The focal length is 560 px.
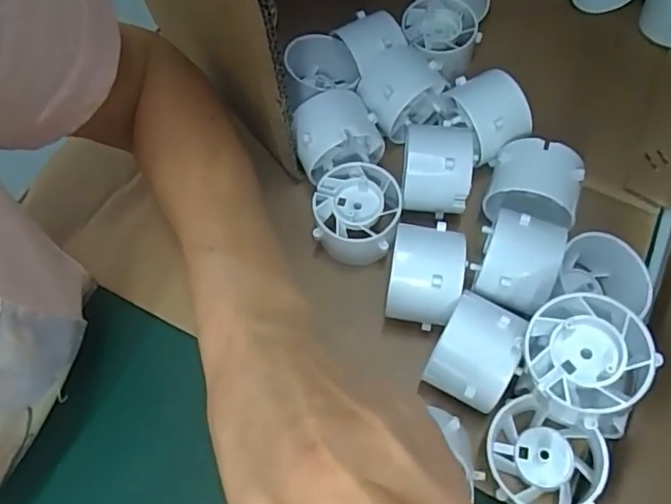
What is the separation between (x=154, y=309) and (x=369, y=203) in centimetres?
13.9

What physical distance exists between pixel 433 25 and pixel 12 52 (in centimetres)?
24.0

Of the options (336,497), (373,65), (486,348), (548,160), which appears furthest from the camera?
(373,65)

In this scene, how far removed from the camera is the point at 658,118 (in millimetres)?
348

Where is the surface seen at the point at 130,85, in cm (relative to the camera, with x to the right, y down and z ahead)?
(-11.0, -8.9, 29.6)

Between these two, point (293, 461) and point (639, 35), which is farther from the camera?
point (639, 35)

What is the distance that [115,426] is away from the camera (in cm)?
33.7

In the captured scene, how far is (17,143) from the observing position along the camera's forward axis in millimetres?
255

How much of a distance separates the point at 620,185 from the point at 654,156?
0.029 metres

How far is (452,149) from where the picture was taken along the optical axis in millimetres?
302

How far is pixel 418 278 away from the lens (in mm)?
282

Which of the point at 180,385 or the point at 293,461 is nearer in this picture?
the point at 293,461

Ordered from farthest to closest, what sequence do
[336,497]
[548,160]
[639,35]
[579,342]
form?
1. [639,35]
2. [548,160]
3. [579,342]
4. [336,497]

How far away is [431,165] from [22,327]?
20.9 centimetres

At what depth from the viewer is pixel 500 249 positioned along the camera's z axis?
0.908 feet

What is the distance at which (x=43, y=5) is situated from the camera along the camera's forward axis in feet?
0.732

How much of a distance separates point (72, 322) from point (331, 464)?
6.39 inches

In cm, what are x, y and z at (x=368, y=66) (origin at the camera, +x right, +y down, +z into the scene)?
(2.0, -11.2, 32.7)

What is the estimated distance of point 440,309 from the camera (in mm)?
284

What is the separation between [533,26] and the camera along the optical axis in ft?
1.343

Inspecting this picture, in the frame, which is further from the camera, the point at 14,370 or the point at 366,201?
the point at 366,201

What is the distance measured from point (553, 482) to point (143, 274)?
9.71 inches

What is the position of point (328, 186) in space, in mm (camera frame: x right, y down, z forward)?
(-3, -37, 307)
